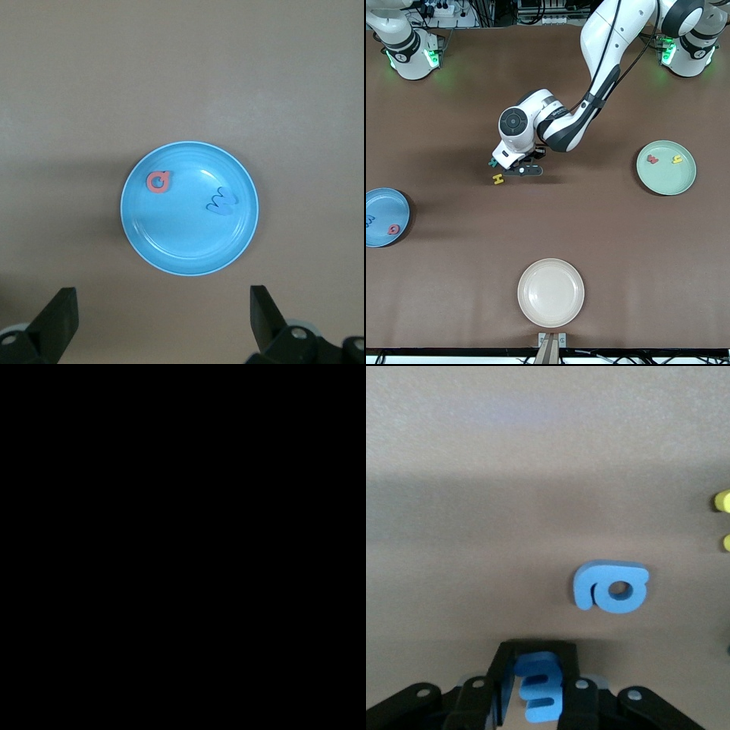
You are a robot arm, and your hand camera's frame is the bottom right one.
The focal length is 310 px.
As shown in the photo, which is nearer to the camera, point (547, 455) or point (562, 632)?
point (547, 455)

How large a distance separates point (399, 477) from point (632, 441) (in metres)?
0.101

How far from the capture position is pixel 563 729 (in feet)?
0.279

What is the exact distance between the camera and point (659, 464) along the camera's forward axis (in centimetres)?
12.8

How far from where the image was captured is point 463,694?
0.109 m

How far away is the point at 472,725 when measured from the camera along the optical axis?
0.283 feet

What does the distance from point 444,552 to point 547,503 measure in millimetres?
53

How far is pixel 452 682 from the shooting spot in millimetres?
164

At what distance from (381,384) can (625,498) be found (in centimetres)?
11.0

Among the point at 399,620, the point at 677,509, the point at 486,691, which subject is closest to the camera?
the point at 486,691

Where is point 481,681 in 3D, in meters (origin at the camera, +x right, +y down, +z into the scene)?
(-0.026, 0.052, 0.117)

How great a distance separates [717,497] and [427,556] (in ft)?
0.434

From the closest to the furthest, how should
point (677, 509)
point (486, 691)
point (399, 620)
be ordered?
point (486, 691)
point (677, 509)
point (399, 620)

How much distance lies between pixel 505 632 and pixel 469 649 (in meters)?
0.021

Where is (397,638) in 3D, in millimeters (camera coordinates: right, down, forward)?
(-78, 47, 158)

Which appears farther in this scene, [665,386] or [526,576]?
[526,576]

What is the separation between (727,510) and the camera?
0.124 meters

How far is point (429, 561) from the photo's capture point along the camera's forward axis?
5.71 inches

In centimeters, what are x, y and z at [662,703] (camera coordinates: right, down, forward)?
(4.0, 5.4, 10.2)

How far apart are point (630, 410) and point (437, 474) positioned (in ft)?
0.279

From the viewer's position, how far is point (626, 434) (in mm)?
126

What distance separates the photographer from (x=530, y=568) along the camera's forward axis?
0.144 m
